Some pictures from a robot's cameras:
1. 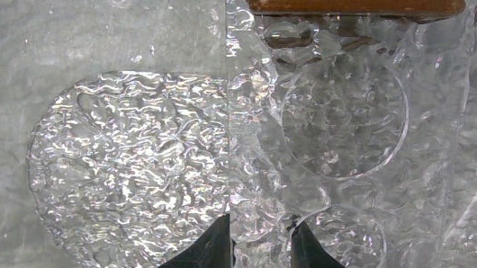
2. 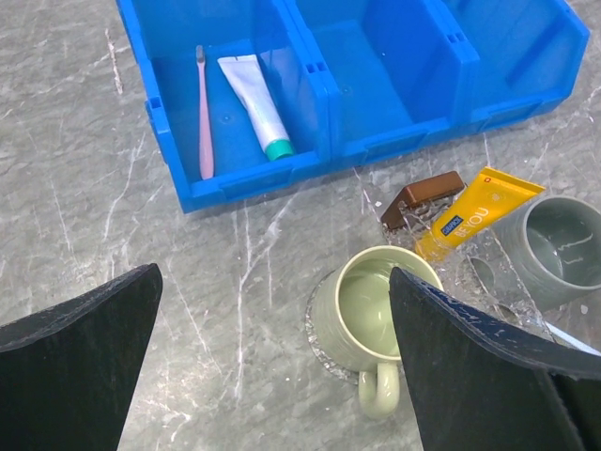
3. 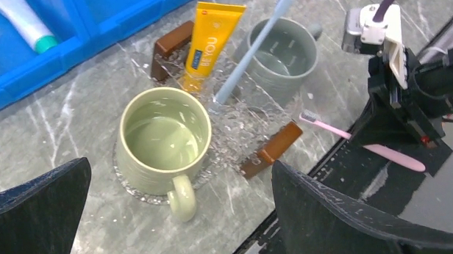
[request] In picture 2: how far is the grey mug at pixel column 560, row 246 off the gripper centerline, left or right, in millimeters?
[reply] right by 291
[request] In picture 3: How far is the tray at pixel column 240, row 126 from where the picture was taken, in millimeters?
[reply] 413
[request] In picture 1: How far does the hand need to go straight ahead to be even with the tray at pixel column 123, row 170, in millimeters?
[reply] 48
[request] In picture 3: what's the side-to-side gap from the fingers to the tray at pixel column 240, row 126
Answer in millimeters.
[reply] right by 66
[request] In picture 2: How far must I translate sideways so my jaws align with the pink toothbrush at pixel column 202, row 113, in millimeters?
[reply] left by 97
